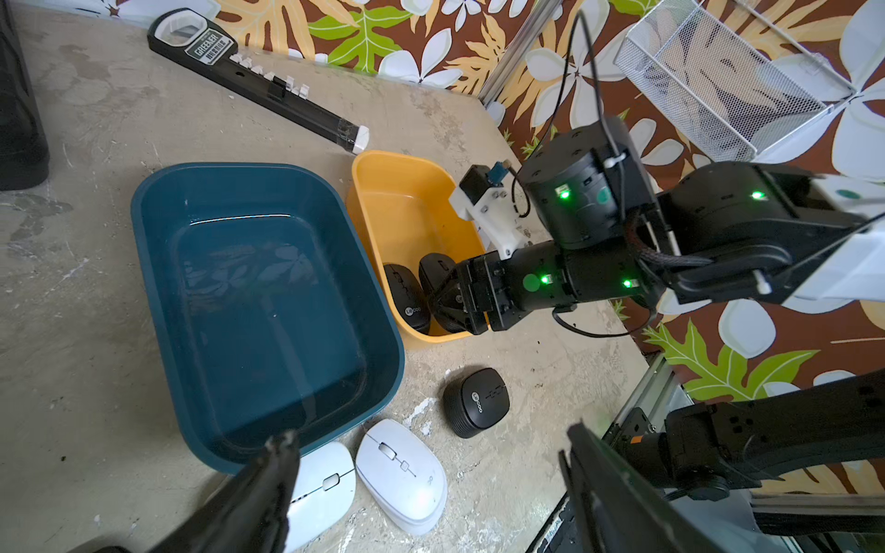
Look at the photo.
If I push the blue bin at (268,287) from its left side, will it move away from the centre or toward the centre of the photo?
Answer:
toward the centre
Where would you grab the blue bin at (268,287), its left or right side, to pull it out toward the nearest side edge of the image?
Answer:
left
